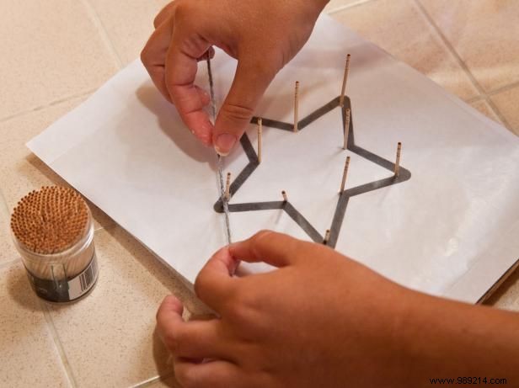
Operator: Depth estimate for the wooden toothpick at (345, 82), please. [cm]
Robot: Approx. 80.0 centimeters.
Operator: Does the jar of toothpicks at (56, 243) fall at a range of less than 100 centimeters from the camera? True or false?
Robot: True.
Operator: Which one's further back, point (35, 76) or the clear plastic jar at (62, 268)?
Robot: Point (35, 76).
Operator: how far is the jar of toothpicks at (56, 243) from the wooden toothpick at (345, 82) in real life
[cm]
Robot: Approx. 25.7 centimeters.
